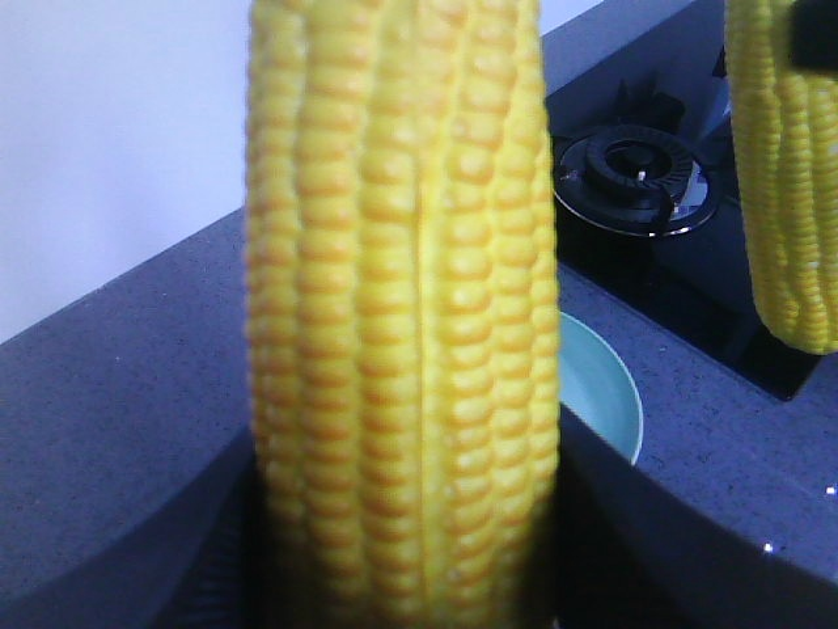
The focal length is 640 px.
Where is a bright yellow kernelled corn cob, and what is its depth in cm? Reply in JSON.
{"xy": [402, 328], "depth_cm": 8.5}
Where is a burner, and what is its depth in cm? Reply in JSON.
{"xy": [630, 180], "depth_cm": 60.9}
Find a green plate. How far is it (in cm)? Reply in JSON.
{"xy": [597, 383], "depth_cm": 48.3}
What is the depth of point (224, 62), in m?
0.522
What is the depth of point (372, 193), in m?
0.084
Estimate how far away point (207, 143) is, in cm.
55.4
